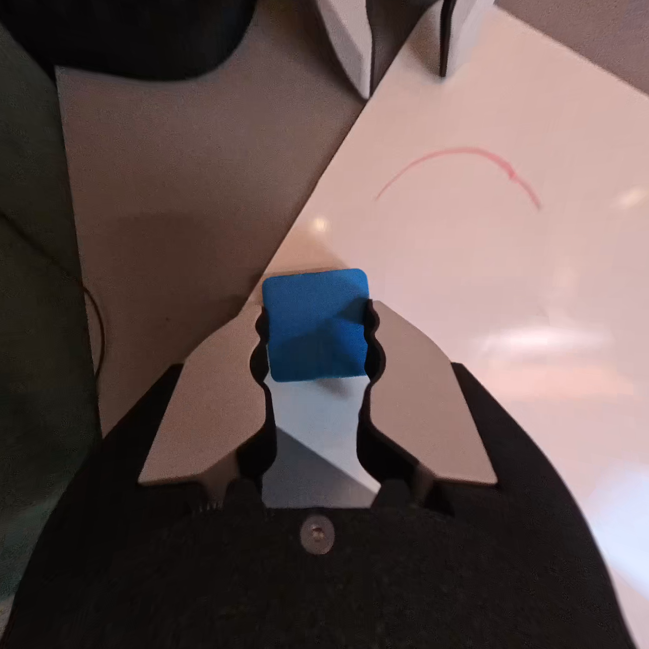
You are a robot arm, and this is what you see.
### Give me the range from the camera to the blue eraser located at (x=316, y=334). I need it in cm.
Its depth is about 13.7 cm.

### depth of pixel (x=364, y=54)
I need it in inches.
It's 5.1 in away.

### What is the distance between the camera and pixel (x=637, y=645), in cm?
The depth is 15.7 cm.

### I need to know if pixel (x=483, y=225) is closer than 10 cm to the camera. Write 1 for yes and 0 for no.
0

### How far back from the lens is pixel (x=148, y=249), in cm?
Approximately 16.6 cm.

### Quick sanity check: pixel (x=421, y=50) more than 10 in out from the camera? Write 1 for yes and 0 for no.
0

